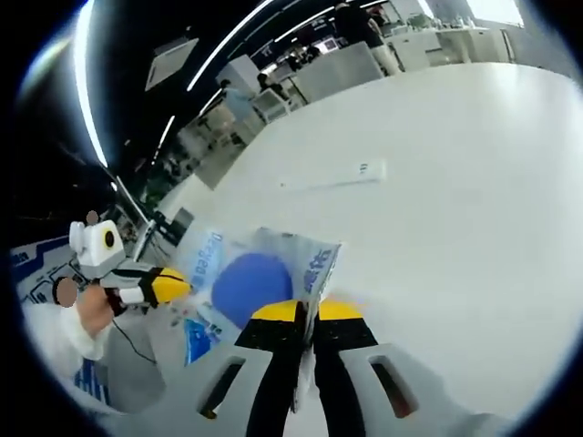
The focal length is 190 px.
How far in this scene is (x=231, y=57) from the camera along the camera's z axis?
12.333 feet

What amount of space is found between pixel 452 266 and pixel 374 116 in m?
0.403

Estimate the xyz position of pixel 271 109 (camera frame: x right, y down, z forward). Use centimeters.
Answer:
(-49.9, -160.5, 266.9)

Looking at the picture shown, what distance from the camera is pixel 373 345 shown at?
0.061 metres

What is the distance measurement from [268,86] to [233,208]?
2709mm

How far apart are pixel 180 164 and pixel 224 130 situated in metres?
1.632

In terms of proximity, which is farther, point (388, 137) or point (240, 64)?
point (240, 64)

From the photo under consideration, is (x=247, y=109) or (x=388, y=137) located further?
(x=247, y=109)

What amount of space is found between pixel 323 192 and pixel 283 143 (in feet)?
1.249

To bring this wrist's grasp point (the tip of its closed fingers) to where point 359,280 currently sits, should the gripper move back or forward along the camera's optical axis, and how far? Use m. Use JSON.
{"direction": "forward", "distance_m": 0.077}

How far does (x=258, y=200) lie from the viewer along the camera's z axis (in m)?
0.471

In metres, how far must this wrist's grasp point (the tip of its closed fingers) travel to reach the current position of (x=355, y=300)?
0.090

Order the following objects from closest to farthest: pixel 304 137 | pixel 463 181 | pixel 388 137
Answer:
pixel 463 181 → pixel 388 137 → pixel 304 137

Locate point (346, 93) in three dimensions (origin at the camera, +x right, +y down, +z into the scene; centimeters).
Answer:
(17.9, -49.1, 66.8)

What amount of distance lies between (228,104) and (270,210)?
3.478 meters

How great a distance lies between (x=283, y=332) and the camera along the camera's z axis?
0.073m

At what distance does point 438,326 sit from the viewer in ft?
0.399

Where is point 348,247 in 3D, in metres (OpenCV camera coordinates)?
(0.059, 0.045, 0.243)

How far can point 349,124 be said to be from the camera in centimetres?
46.3

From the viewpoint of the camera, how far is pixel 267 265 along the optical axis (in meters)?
0.146

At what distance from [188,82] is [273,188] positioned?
5391mm

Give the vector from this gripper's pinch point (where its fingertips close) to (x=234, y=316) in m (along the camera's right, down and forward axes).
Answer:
(-0.074, 0.040, 0.022)

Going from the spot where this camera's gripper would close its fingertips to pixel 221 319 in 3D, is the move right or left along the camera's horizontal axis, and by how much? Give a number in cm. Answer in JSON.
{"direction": "left", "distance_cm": 9.2}

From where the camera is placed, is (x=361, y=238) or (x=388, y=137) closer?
(x=361, y=238)

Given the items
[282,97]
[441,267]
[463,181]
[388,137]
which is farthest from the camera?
[282,97]

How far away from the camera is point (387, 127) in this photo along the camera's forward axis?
0.362 m

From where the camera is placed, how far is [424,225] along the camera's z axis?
0.196 m
